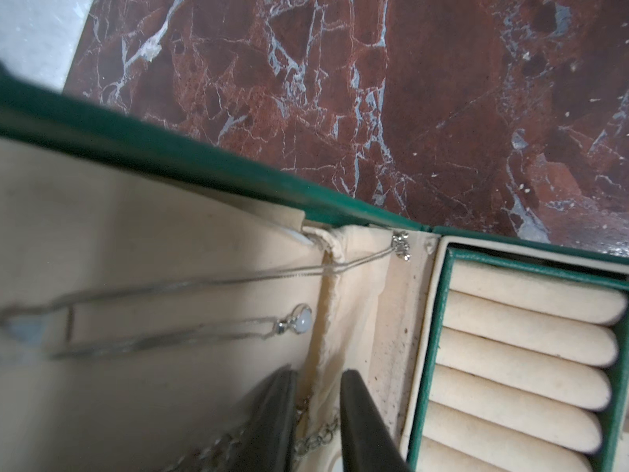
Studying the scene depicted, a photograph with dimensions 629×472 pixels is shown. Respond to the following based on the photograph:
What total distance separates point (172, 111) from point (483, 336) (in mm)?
282

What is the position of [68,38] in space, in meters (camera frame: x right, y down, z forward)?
(-0.283, -0.213, 0.304)

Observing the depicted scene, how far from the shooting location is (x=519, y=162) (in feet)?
0.526

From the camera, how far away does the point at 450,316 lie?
4.72 inches

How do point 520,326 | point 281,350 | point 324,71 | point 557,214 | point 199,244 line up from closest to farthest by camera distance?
point 199,244
point 281,350
point 520,326
point 557,214
point 324,71

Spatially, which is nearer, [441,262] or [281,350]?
[281,350]

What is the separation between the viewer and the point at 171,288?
60 mm

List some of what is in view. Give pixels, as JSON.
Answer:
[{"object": "open jewelry box", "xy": [185, 160]}, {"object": "chain", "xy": [315, 439]}]

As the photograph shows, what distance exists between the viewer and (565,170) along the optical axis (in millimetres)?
154

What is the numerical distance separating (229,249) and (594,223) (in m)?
0.198

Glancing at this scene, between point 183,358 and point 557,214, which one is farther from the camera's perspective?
point 557,214

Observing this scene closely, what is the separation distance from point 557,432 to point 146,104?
352mm

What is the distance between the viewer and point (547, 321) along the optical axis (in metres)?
0.110

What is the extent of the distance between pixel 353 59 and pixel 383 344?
18.3 centimetres

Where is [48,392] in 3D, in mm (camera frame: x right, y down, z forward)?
(-47, 26, 47)

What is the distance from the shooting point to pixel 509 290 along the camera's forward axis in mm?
113

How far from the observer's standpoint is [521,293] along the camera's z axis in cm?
11.2

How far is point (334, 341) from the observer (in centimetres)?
10.2
